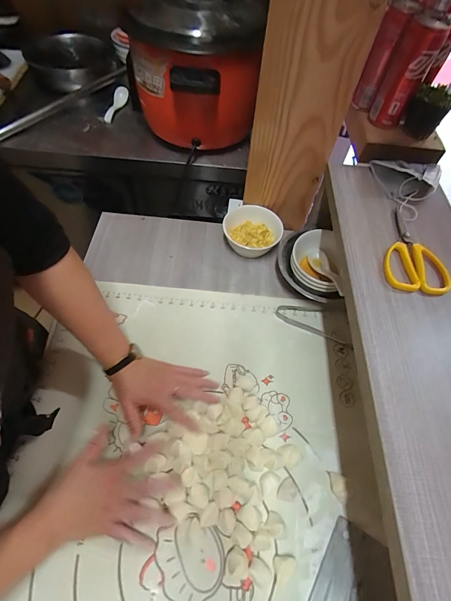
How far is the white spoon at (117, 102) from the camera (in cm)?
85.6
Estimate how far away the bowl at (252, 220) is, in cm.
65.1
